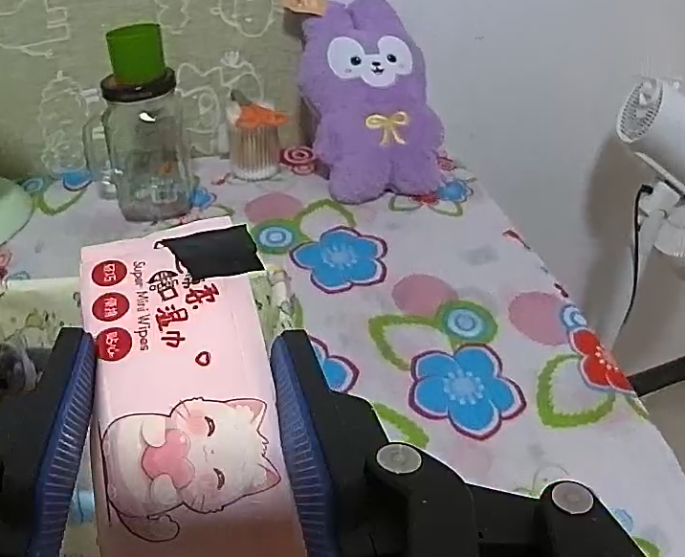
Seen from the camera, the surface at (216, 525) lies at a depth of 106 mm.
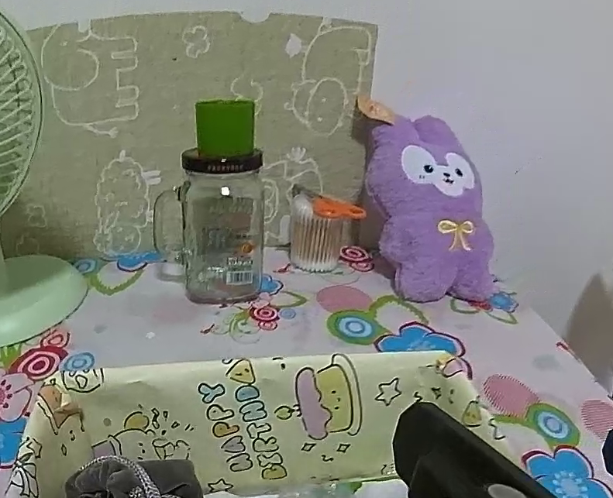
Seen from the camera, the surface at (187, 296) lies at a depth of 451 mm.
